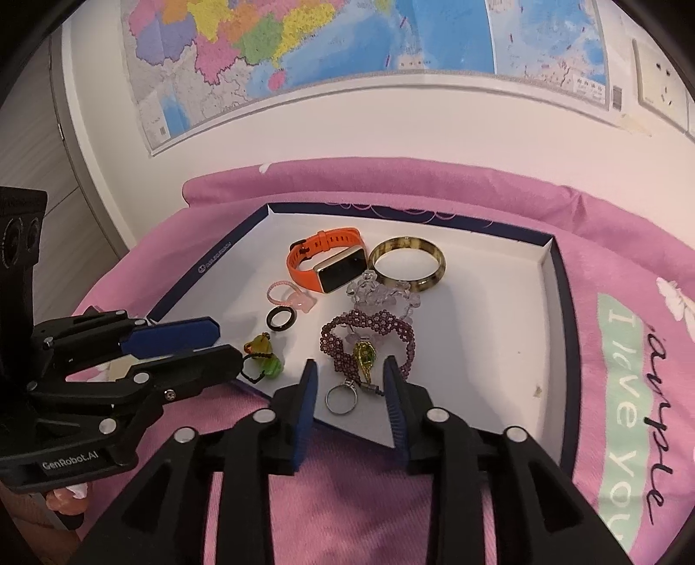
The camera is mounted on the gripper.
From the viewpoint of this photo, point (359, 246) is 0.197 meters away.
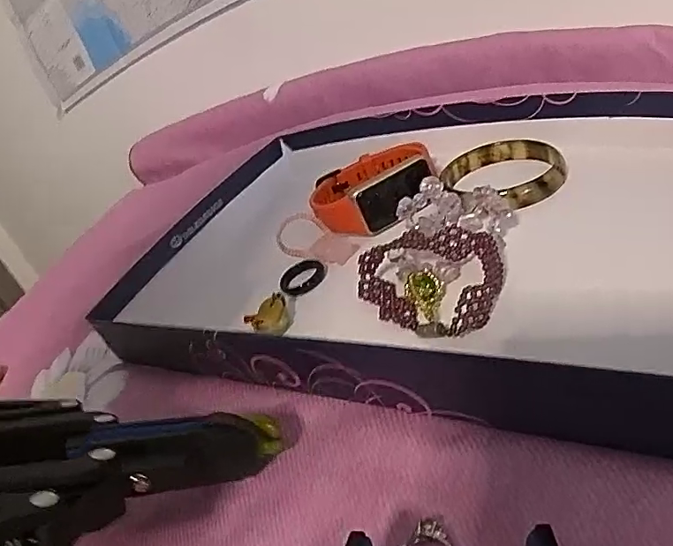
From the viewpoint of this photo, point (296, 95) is 0.470 meters away.
